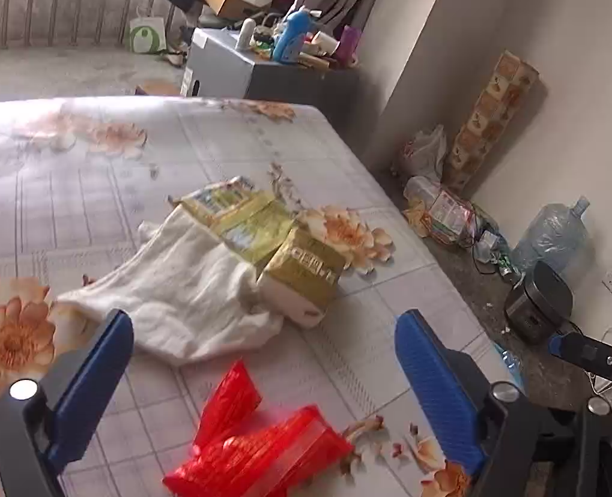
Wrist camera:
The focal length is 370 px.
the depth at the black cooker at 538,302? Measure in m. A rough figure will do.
1.09m.
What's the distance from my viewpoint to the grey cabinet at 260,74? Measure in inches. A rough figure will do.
39in.
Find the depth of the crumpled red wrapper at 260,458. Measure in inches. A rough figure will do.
7in.
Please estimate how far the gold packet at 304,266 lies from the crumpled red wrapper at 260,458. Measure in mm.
146mm.
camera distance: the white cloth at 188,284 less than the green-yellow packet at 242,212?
Yep.
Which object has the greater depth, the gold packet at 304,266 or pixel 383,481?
The gold packet at 304,266.
